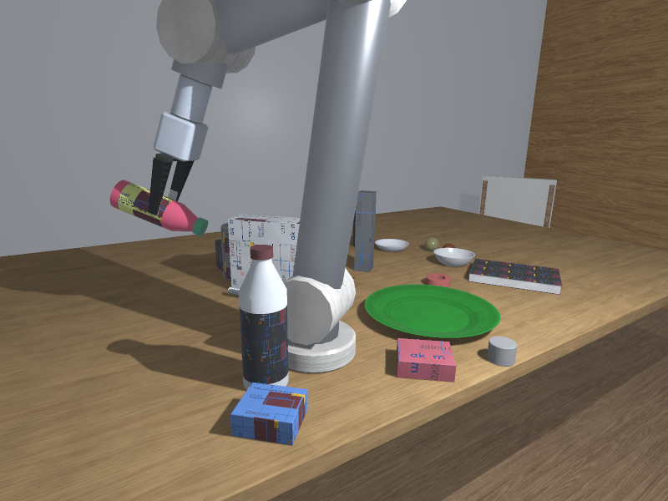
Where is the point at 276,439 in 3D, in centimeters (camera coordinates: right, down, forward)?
(-6.6, 21.8, 48.5)

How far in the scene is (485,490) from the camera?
53.11 inches

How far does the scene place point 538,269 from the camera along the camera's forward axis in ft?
3.49

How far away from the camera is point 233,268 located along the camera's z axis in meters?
0.93

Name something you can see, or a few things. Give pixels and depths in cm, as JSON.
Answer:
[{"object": "book", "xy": [516, 275], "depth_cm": 101.2}, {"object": "box", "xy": [365, 230], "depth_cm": 106.6}, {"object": "plate", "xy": [432, 311], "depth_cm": 84.8}]

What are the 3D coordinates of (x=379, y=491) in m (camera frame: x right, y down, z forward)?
(0.145, 0.766, 1.340)

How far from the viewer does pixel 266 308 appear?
0.55 metres

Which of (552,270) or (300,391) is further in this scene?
(552,270)

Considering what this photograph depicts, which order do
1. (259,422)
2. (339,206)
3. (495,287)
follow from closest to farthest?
(259,422) → (339,206) → (495,287)

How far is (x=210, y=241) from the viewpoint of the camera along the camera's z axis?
137.3 centimetres

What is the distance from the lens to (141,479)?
0.43m

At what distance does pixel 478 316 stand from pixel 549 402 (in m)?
1.29

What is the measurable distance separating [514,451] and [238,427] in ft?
4.53

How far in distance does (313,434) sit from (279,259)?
45.6 cm

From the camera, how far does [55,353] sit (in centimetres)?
67.5

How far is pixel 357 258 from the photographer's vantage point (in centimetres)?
109.2

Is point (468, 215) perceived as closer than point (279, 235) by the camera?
No

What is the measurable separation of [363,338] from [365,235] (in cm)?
38.4
